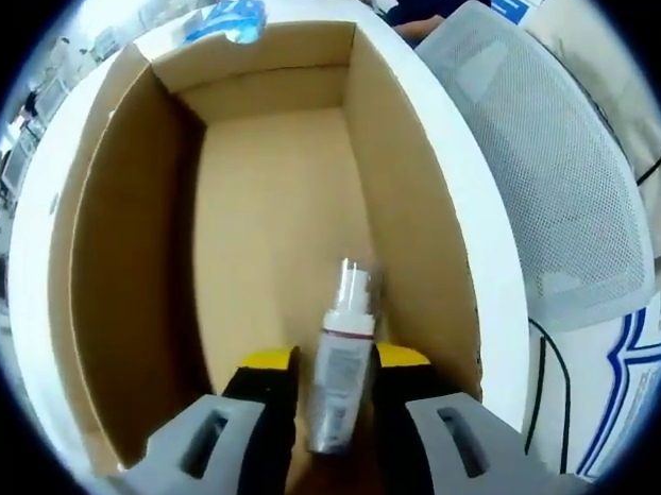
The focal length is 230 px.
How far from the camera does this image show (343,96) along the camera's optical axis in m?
0.164

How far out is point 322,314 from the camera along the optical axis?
5.33 inches

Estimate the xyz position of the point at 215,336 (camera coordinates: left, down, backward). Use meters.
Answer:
(0.076, 0.058, -0.125)

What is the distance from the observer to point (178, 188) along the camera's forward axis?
137mm

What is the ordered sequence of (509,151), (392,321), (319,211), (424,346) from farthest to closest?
(509,151) > (319,211) > (392,321) > (424,346)

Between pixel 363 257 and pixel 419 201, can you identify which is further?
pixel 363 257

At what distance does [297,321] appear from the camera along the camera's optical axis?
0.436 feet

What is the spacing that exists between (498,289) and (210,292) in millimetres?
227

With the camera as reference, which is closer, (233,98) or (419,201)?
(419,201)

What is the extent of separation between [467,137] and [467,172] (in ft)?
0.177

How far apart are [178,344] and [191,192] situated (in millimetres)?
111

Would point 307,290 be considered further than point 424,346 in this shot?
Yes

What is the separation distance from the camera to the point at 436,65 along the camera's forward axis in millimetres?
229

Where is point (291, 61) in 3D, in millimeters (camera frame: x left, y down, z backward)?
(29, -136, -120)

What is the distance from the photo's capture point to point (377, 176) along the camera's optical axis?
12.6 centimetres

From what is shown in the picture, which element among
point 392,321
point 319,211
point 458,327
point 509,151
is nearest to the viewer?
point 458,327

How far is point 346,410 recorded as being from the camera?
83 mm

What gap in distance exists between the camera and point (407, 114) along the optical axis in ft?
0.254

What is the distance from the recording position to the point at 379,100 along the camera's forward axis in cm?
9.9

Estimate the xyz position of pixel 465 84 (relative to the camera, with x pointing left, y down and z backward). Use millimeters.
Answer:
(-189, -230, -209)

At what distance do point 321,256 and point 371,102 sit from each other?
0.101 m

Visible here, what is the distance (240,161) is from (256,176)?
0.069ft

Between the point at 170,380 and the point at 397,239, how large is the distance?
15.8 centimetres
